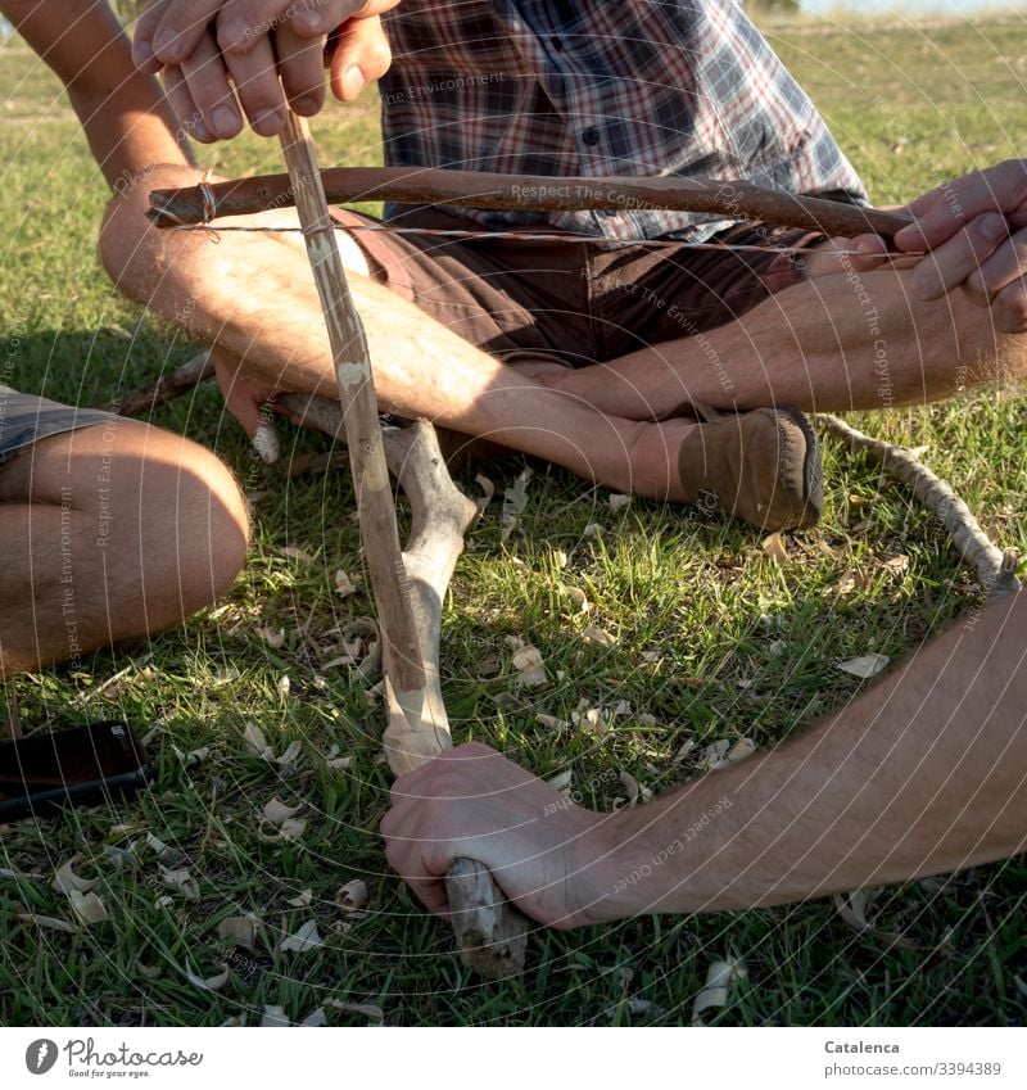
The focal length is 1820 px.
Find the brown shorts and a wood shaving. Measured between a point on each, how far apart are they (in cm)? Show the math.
Brown shorts: pixel (577, 285), depth ≈ 126.5 cm
Wood shaving: pixel (859, 917), depth ≈ 89.2 cm
Difference across the image ≈ 38.5 cm
Depth difference = 126.5 - 89.2 = 37.3 cm
Distance = √(difference across the image² + depth difference²) = √(38.5² + 37.3²) = 53.6 cm
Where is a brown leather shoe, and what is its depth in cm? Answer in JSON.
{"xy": [754, 466], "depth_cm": 112.0}
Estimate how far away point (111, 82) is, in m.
1.21
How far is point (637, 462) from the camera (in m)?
1.21
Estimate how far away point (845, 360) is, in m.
1.22
